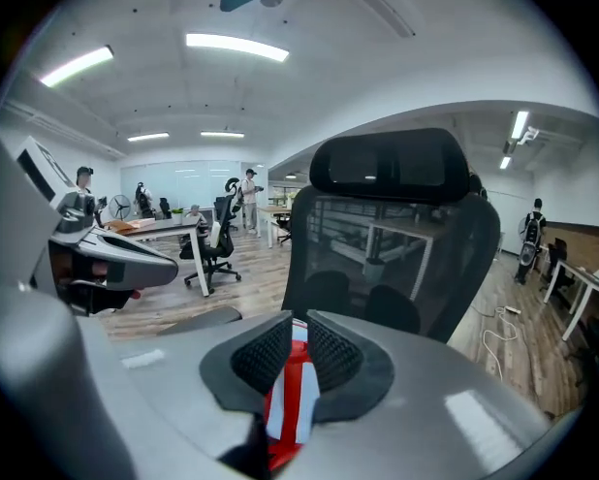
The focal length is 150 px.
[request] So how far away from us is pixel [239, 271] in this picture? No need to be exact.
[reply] Approx. 1.95 meters.
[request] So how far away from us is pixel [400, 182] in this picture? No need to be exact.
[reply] Approx. 0.26 meters.
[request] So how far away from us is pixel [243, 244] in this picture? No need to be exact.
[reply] Approx. 3.02 meters.
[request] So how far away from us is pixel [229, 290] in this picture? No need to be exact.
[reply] Approx. 1.51 meters.
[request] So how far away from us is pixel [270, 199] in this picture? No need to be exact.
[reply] Approx. 5.43 meters.
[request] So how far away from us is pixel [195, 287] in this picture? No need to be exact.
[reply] Approx. 1.51 meters.
